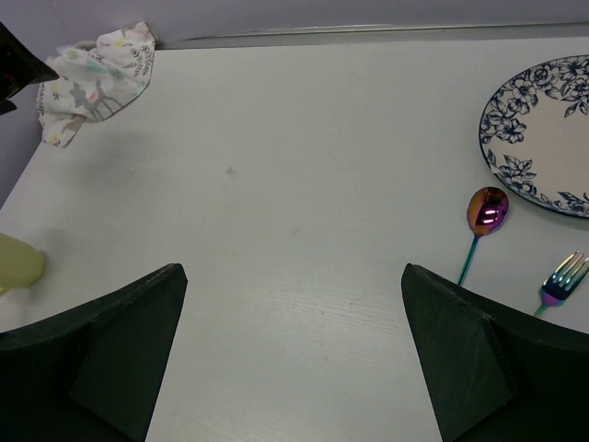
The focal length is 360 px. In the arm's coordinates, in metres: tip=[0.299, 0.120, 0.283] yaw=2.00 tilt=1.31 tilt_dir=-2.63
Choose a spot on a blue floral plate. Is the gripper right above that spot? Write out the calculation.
Blue floral plate: pixel (543, 129)
Where the gripper would land: (373, 344)
Offset right in the image ~ 0.221 m
Offset up in the image ~ 0.233 m
Image right, in the arm's axes = (cos(yaw), sin(yaw)) = (cos(2.00), sin(2.00)) = (-0.416, 0.909)
Image up, in the arm's axes = (-sin(yaw), cos(yaw)) = (-0.909, -0.416)
Move = offset right * image right + offset up * image up = 0.221 * (-0.416, 0.909) + 0.233 * (-0.909, -0.416) = (-0.304, 0.104) m
New position = tip + move = (0.299, 0.120) + (-0.304, 0.104) = (-0.005, 0.224) m
Distance to move = sqrt((-0.304)**2 + 0.104**2) = 0.321 m
Lined up (within 0.02 m)? 0.321 >= 0.02, so no
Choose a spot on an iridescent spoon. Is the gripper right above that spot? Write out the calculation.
Iridescent spoon: pixel (486, 212)
Where the gripper would land: (373, 344)
Offset right in the image ~ 0.135 m
Offset up in the image ~ 0.130 m
Image right, in the arm's axes = (cos(yaw), sin(yaw)) = (cos(2.00), sin(2.00)) = (-0.416, 0.909)
Image up, in the arm's axes = (-sin(yaw), cos(yaw)) = (-0.909, -0.416)
Move = offset right * image right + offset up * image up = 0.135 * (-0.416, 0.909) + 0.130 * (-0.909, -0.416) = (-0.174, 0.069) m
New position = tip + move = (0.299, 0.120) + (-0.174, 0.069) = (0.125, 0.189) m
Distance to move = sqrt((-0.174)**2 + 0.069**2) = 0.187 m
Lined up (within 0.02 m)? 0.187 >= 0.02, so no
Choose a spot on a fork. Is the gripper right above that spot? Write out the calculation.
Fork: pixel (560, 276)
Where the gripper would land: (373, 344)
Offset right in the image ~ 0.192 m
Offset up in the image ~ 0.059 m
Image right, in the arm's axes = (cos(yaw), sin(yaw)) = (cos(2.00), sin(2.00)) = (-0.416, 0.909)
Image up, in the arm's axes = (-sin(yaw), cos(yaw)) = (-0.909, -0.416)
Move = offset right * image right + offset up * image up = 0.192 * (-0.416, 0.909) + 0.059 * (-0.909, -0.416) = (-0.134, 0.150) m
New position = tip + move = (0.299, 0.120) + (-0.134, 0.150) = (0.165, 0.270) m
Distance to move = sqrt((-0.134)**2 + 0.150**2) = 0.201 m
Lined up (within 0.02 m)? 0.201 >= 0.02, so no
